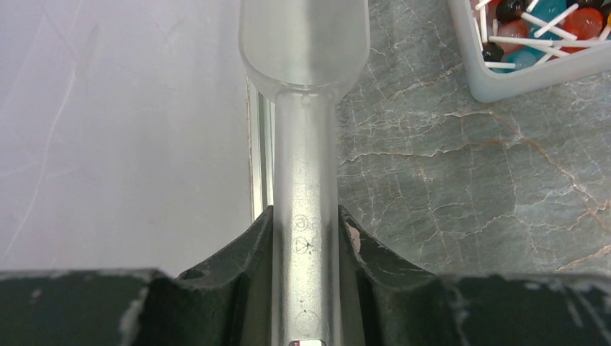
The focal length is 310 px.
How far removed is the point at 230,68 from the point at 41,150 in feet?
0.531

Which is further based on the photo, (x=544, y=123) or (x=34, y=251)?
(x=544, y=123)

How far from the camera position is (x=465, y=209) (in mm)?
181

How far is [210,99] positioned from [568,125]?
234 mm

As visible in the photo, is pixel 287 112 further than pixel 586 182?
No

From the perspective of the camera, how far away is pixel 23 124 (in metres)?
0.137

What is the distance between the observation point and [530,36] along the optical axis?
0.152 m

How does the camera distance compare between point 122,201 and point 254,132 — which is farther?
point 254,132

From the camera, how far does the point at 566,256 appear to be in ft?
0.533

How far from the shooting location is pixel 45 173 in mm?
144

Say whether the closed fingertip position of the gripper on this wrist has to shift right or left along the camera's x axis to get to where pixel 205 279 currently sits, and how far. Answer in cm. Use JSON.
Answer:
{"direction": "left", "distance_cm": 2.1}

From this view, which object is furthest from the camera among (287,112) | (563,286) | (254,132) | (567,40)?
(254,132)

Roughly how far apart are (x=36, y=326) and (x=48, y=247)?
0.150 m

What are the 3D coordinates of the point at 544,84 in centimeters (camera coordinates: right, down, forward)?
(11.6, -4.4, 15.3)

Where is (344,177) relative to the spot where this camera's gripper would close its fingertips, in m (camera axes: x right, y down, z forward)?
(0.025, -0.016, 0.061)

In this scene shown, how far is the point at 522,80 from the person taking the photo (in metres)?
0.134

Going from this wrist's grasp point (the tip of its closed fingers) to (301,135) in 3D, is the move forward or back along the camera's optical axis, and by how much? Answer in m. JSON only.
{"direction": "back", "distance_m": 0.028}

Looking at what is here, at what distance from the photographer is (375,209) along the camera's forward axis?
0.663 ft

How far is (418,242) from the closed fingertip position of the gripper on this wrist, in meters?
0.084

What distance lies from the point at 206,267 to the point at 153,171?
14.4 centimetres

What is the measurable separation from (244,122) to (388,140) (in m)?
0.145

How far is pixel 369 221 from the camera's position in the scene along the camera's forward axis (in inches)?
8.03

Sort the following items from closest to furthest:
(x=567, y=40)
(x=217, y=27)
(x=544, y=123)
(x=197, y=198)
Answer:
(x=567, y=40) < (x=544, y=123) < (x=197, y=198) < (x=217, y=27)

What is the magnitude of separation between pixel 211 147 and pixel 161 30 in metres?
0.088

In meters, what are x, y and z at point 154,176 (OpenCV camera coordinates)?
(-0.100, 0.002, 0.200)

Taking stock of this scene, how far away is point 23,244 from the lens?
0.136 m

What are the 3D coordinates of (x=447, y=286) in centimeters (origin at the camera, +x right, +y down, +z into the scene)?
(1.5, 1.2, 3.3)
